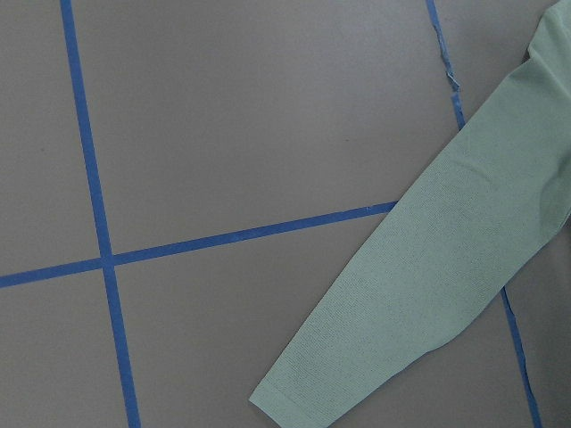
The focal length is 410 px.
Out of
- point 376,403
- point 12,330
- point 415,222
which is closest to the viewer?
point 12,330

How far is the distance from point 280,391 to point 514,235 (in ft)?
1.023

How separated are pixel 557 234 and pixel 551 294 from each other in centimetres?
7.0

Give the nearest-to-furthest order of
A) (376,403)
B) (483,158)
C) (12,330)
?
(12,330) → (376,403) → (483,158)

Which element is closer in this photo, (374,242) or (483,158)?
(374,242)

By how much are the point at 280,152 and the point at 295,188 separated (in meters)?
0.041

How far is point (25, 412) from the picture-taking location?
1.151 ft

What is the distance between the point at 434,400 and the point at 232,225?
27.4 centimetres

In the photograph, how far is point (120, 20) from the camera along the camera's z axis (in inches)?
16.36

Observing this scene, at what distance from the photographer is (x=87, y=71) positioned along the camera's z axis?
402 mm

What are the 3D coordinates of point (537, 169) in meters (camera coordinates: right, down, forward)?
(0.298, -0.055, 0.491)

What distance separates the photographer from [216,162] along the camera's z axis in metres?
0.415

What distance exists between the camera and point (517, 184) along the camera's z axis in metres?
0.483

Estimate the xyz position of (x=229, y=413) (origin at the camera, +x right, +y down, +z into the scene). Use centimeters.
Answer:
(-5.2, 18.3, 38.4)

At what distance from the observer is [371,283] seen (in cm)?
42.7

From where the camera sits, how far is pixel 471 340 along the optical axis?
1.453 ft

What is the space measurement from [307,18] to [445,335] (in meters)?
0.374

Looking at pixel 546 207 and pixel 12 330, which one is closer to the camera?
pixel 12 330

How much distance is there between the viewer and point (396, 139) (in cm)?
46.0

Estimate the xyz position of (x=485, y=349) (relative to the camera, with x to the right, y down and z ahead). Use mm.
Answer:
(215, 144, 445)

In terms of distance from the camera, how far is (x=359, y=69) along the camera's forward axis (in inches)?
18.22

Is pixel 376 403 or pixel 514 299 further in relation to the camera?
pixel 514 299

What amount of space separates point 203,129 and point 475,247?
1.046ft
